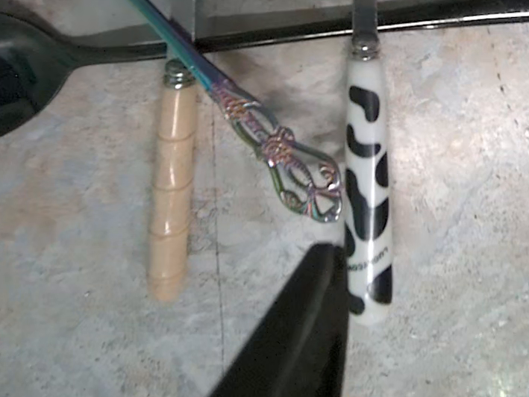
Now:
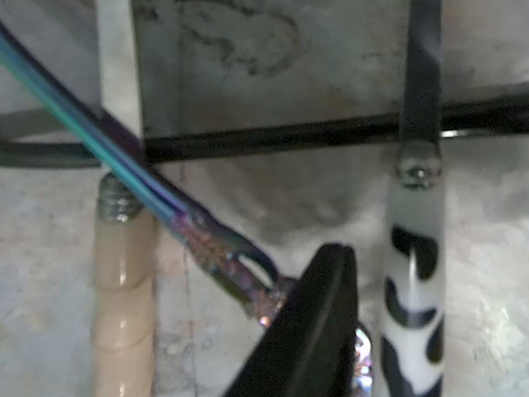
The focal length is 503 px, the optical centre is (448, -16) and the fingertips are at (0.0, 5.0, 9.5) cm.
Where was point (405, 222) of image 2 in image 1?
[357, 83]
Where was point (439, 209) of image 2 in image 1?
[382, 84]
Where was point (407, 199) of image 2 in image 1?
[358, 68]
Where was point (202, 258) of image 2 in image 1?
[228, 113]
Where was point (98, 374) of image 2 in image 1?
[154, 217]
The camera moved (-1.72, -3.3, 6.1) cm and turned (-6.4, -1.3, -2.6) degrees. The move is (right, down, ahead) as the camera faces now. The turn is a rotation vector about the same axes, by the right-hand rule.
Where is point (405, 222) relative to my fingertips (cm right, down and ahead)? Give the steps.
In image 1: (357, 83)
Lens distortion: small
Without the rotation = (357, 83) rotated by (6.4, 1.3, 2.6) degrees = (367, 22)
Parallax in y = 22 − 222 = -200 px
Pixels from centre = 22 − (-16) = 38 px
Depth = (focal length × move down − pixels from centre × move ahead) / parallax = (503 × (-3.3) − 38 × 6.1) / (-200) = (-1659.9 − 231.8) / (-200) = -1891.7 / (-200) = 9.5 cm
Right of the camera ≈ -0.8 cm
Down from the camera ≈ 4.2 cm
Offset = (right, down, depth) − fingertips = (-0.8, 4.2, 9.5) − (0.0, 5.0, 9.5) = (-0.8, -0.8, 0.0) cm
Between the fingers? yes
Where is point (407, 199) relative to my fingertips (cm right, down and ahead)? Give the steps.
In image 1: (358, 68)
Lens distortion: small
Without the rotation = (358, 68) rotated by (6.4, 1.3, 2.6) degrees = (368, 7)
Parallax in y = 7 − 199 = -192 px
Pixels from centre = 7 − (-16) = 23 px
Depth = (focal length × move down − pixels from centre × move ahead) / parallax = (503 × (-3.3) − 23 × 6.1) / (-192) = (-1659.9 − 140.3) / (-192) = -1800.2 / (-192) = 9.4 cm
Right of the camera ≈ -0.8 cm
Down from the camera ≈ 3.8 cm
Offset = (right, down, depth) − fingertips = (-0.8, 3.8, 9.4) − (0.0, 5.0, 9.5) = (-0.8, -1.2, -0.1) cm
Between the fingers? maybe
